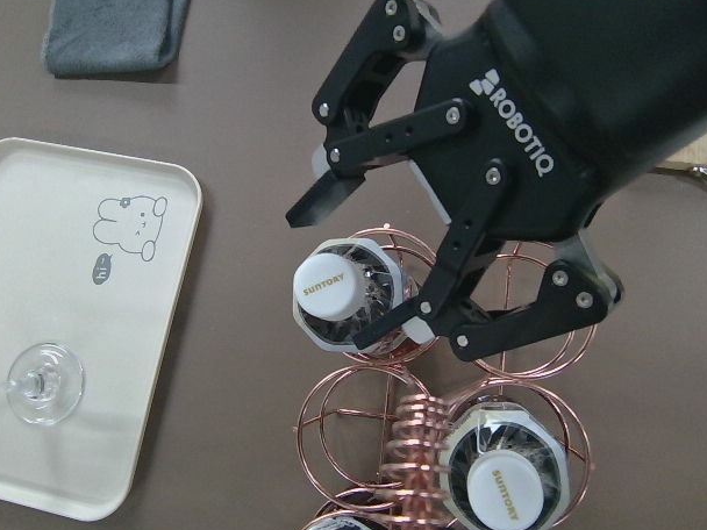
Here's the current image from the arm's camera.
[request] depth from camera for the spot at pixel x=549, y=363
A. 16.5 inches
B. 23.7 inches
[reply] A.
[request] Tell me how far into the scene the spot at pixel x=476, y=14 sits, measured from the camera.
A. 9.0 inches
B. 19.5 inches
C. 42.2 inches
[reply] B.
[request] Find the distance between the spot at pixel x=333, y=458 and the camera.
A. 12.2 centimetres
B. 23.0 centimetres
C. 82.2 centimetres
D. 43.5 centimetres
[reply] D.
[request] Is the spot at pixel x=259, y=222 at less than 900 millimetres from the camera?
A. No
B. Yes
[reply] B.
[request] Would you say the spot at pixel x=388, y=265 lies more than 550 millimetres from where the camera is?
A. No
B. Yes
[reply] A.
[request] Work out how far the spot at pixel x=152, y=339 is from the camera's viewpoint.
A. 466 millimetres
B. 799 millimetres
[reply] A.
